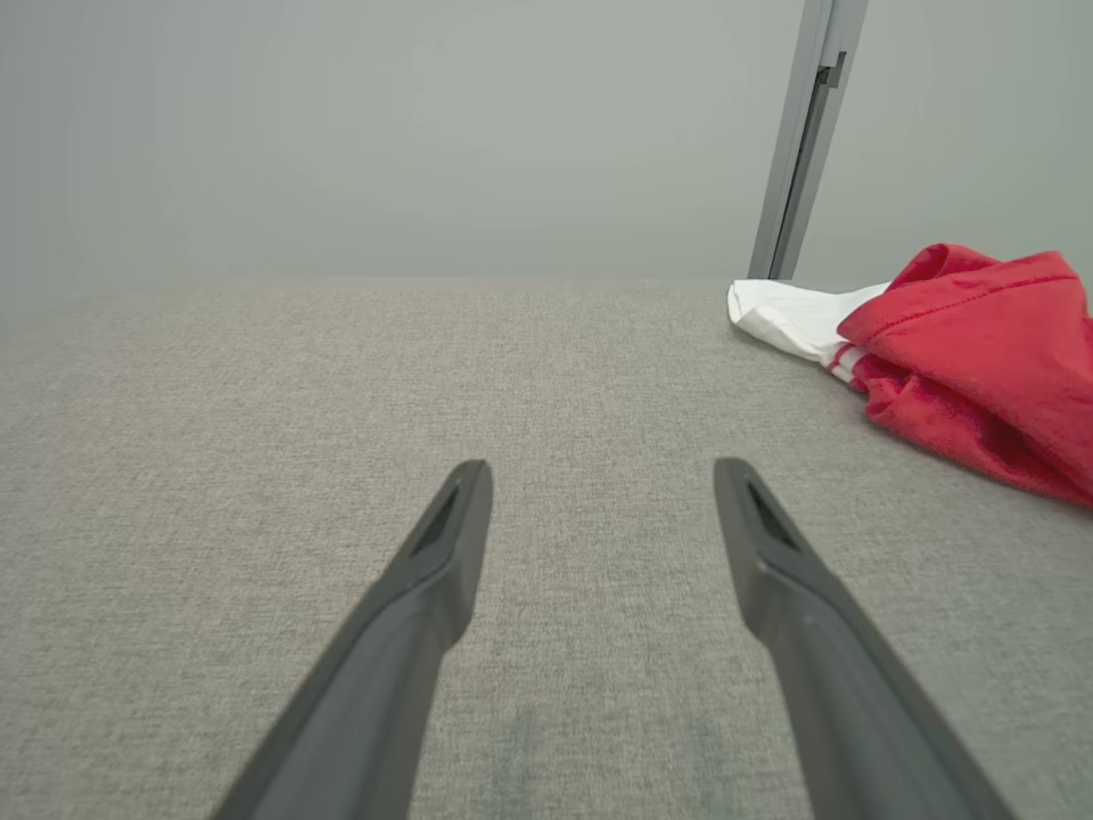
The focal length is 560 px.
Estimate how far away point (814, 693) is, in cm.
6.5
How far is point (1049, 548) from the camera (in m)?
0.205
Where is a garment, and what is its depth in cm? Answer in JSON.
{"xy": [1083, 386], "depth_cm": 20.2}
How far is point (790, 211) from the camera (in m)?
0.688
